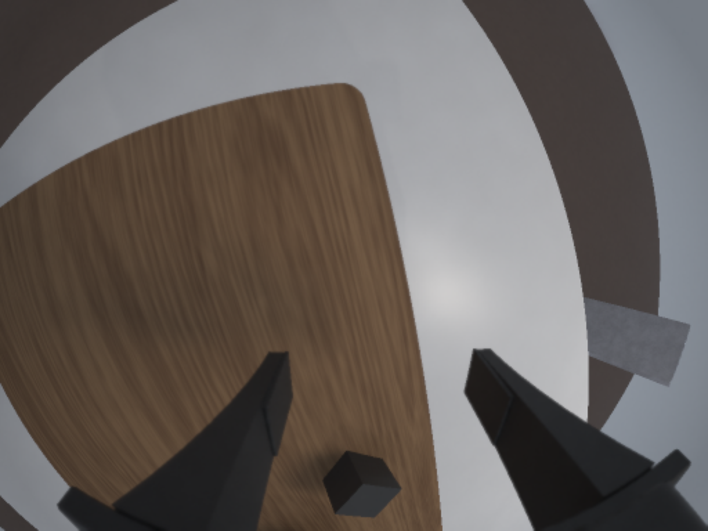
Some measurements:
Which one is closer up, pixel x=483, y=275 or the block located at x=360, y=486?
block located at x=360, y=486
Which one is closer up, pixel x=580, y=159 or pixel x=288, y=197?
pixel x=288, y=197
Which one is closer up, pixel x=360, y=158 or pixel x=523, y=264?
pixel x=360, y=158
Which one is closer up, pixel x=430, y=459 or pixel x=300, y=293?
pixel x=300, y=293
